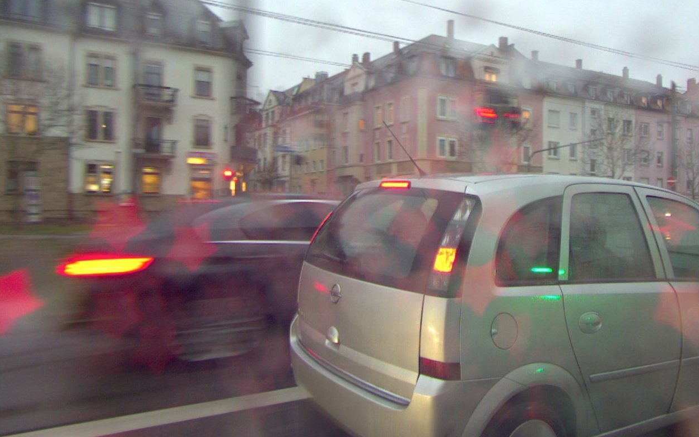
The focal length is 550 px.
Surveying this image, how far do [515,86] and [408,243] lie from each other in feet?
180

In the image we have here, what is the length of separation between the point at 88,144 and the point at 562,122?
146 feet

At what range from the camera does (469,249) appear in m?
2.43

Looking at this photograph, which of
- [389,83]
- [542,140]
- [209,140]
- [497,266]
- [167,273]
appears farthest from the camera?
[542,140]

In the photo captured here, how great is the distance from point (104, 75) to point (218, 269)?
41882 mm

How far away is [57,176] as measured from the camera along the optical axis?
35310mm

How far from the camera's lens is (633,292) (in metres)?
2.99

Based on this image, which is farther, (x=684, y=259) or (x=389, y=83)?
(x=389, y=83)

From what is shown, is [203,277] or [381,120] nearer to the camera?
[203,277]

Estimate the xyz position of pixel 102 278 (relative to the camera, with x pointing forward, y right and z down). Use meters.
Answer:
(4.49, -1.96, 0.46)

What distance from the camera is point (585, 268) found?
2660 millimetres

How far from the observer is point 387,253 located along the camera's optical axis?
227 centimetres

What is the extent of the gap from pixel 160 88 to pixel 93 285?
36600mm

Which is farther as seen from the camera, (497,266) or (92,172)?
(92,172)

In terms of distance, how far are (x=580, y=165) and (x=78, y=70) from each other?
157 ft

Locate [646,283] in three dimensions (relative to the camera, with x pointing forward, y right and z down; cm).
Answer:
(322, 176, 37)

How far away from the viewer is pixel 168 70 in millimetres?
38331

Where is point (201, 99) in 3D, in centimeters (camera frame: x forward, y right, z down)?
(3949, -1048, -819)

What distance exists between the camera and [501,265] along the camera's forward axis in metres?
2.49

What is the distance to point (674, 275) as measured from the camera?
3.13 m

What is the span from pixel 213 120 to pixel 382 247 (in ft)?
130

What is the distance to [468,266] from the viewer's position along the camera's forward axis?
2.43 metres

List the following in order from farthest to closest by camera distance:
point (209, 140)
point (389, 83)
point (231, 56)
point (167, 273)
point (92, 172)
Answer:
point (389, 83) → point (209, 140) → point (92, 172) → point (231, 56) → point (167, 273)
